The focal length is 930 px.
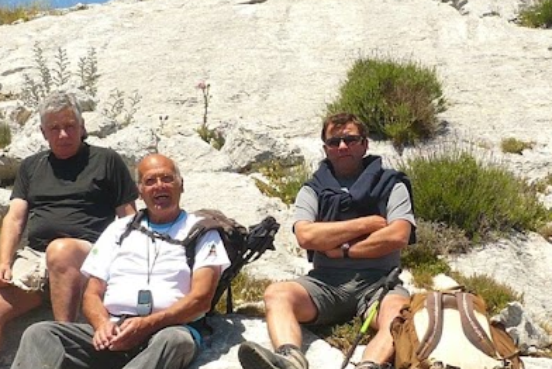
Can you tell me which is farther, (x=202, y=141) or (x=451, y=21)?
(x=451, y=21)

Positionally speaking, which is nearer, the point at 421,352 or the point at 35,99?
the point at 421,352

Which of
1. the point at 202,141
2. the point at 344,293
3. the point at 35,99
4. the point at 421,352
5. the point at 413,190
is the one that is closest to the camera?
the point at 421,352

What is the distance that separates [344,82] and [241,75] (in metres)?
1.56

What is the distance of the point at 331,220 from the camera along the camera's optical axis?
6825 mm

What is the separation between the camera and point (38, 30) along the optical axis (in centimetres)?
1629

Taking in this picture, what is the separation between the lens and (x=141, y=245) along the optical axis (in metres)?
6.38

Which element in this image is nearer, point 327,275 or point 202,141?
point 327,275

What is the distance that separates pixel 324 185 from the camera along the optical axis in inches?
274

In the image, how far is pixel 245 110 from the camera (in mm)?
12256

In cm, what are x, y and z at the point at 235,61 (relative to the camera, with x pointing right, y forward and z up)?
(-56, 1369, 176)

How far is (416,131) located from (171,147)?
112 inches

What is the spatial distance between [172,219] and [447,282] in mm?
1973

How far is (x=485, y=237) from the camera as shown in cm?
870

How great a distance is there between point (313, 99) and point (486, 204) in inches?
158

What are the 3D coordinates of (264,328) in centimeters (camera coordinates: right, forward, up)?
(-9, 700, -109)

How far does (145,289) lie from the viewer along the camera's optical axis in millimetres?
6193

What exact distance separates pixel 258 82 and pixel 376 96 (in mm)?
2365

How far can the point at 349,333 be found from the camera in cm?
667

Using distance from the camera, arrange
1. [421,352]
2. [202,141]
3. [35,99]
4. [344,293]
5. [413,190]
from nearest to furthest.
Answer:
[421,352]
[344,293]
[413,190]
[202,141]
[35,99]

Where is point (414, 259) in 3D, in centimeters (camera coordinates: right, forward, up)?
(125, 830, -68)

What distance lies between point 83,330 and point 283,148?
4747 mm

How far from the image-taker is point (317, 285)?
667 centimetres
